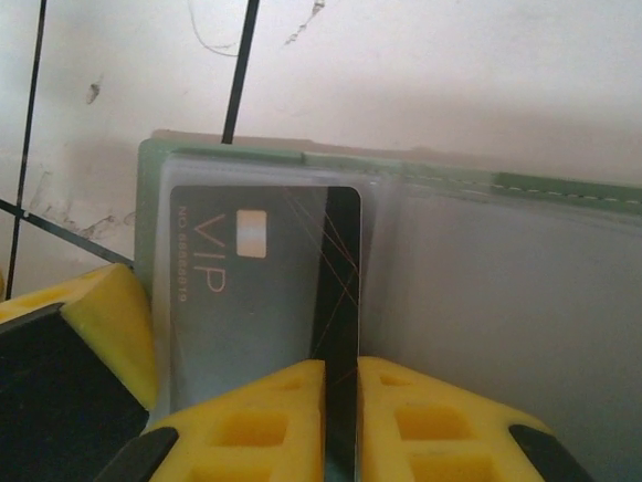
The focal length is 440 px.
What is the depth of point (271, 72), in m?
0.112
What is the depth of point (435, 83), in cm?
9.2
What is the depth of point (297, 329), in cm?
9.8
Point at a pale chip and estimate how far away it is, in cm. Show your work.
Pixel: (252, 234)
Edge pixels: (251, 210), (251, 257)
Apparent size = 257 - 210 = 47 px
Physical size ≈ 1.1 cm
Depth = focal length * physical size / apparent size = 440 * 1.1 / 47 = 10.3 cm
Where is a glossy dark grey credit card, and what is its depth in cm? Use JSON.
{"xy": [253, 282], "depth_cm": 10.2}
